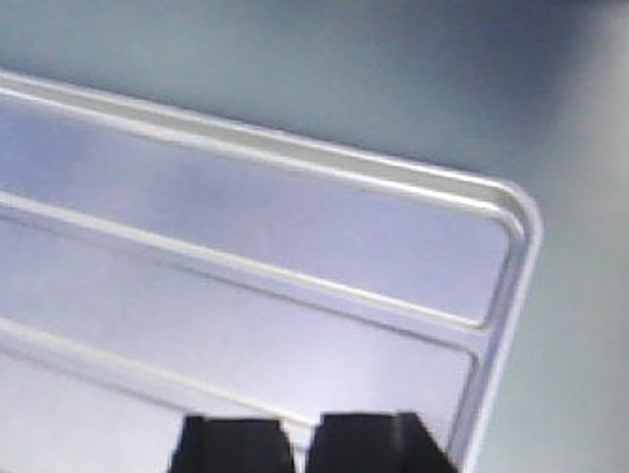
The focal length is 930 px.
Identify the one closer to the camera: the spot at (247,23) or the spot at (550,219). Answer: the spot at (550,219)
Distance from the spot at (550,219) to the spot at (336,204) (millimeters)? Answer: approximately 67 mm
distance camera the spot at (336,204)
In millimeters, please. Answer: approximately 302 mm
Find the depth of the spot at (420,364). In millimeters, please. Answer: approximately 274 mm
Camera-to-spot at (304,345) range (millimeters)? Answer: approximately 284 mm
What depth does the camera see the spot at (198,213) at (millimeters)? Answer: approximately 311 mm
